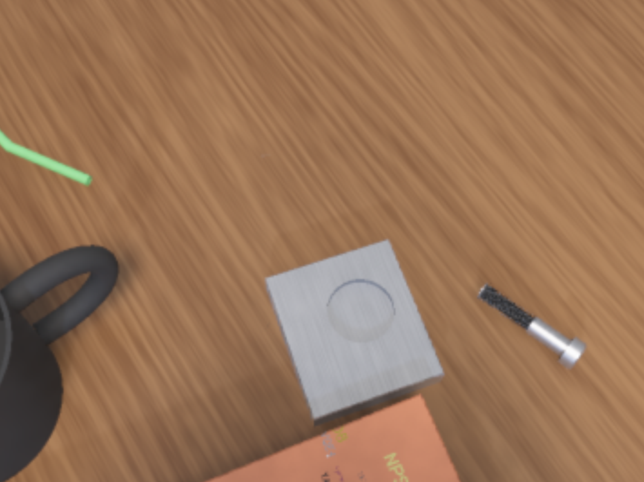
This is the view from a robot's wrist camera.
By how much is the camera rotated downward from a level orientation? 65 degrees
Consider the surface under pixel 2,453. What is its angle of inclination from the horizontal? 89 degrees
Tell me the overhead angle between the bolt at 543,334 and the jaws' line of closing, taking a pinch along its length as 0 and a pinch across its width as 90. 37 degrees
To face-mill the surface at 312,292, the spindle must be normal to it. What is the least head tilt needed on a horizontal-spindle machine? 90 degrees
